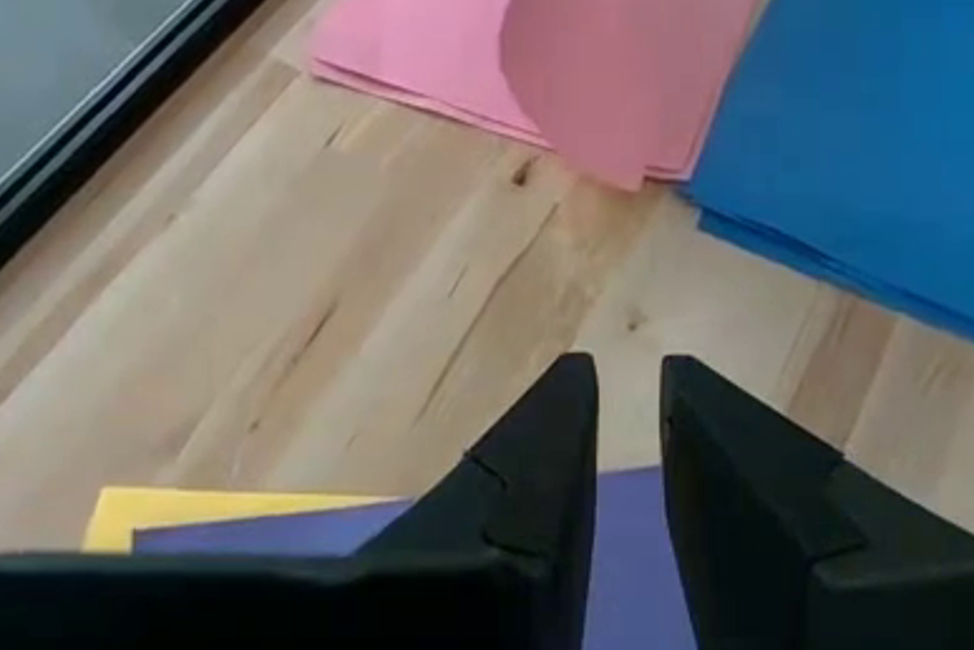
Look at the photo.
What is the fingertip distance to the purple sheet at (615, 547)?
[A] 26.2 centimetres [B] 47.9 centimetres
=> [A]
